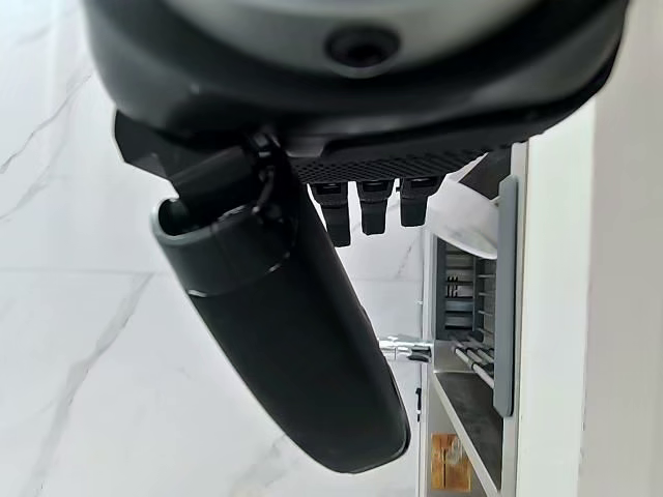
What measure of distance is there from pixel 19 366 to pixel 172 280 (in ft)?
1.45

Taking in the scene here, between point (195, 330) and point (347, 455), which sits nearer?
point (347, 455)

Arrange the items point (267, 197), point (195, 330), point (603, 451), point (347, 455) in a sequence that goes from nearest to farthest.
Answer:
point (267, 197), point (347, 455), point (603, 451), point (195, 330)

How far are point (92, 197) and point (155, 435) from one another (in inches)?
22.85

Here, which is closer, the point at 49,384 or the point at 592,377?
the point at 592,377

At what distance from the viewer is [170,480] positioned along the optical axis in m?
0.74

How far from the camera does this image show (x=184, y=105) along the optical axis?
0.05m

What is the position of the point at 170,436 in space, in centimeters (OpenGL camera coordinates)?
(-37.6, -41.4, -73.5)

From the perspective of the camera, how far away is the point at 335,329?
0.07 m

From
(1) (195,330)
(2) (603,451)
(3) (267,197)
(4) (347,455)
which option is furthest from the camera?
(1) (195,330)

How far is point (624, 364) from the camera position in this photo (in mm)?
185

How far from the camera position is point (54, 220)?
742 millimetres

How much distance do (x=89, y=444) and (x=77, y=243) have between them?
18.90 inches

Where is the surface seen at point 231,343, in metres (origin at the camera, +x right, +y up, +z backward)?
(-0.021, -0.018, -0.066)

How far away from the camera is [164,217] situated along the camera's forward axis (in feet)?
0.20

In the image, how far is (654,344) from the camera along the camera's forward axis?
0.19 meters

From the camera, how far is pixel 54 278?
0.74 m

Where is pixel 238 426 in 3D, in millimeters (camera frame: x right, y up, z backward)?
(-213, -386, -728)

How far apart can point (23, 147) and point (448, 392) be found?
3.475 feet

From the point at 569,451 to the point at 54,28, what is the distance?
120.2 centimetres

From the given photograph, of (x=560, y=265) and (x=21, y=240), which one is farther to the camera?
(x=21, y=240)

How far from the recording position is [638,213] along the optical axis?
0.18m

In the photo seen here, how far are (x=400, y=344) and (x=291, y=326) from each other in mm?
547
